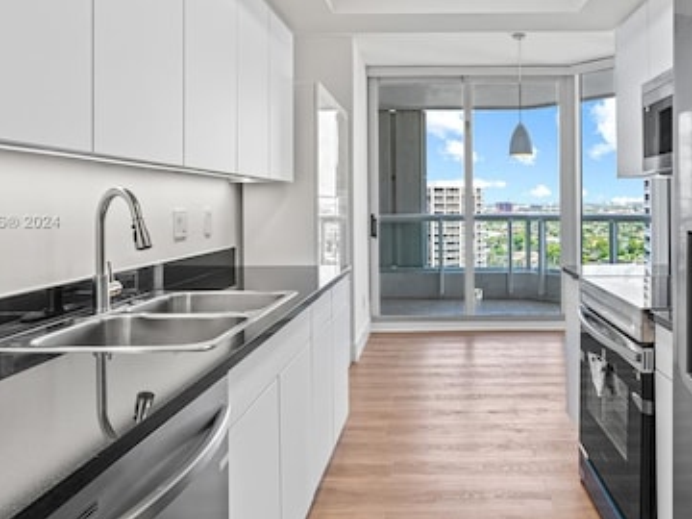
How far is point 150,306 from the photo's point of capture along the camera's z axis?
2.29 m

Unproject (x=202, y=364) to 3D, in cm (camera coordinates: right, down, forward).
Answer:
(-28, 21, 137)

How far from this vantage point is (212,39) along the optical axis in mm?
2274

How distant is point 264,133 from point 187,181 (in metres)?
0.39

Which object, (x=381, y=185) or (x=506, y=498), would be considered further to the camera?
(x=381, y=185)

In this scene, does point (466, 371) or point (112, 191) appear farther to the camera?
point (466, 371)

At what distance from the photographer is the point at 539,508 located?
8.41 feet

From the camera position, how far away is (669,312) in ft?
5.88

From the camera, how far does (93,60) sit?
4.93 ft

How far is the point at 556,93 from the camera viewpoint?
20.0ft

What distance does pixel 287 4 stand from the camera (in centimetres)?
387

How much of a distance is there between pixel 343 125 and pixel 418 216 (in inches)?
86.8

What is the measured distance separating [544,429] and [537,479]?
64cm

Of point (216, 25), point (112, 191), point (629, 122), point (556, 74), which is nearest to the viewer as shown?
point (112, 191)

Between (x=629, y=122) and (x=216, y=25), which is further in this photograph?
(x=629, y=122)

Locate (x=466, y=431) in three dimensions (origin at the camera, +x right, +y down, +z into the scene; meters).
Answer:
(0.65, 0.92, 3.47)

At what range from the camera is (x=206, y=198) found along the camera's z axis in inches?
124

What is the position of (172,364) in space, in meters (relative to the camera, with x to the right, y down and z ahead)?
(-0.34, 0.21, 1.38)

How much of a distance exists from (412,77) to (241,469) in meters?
5.23

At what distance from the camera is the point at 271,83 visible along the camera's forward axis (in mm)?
3098

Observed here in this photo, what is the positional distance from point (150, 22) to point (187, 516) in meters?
1.25

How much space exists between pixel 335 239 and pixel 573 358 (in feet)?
5.38

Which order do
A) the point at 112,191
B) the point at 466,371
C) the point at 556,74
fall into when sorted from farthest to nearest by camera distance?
the point at 556,74 > the point at 466,371 > the point at 112,191
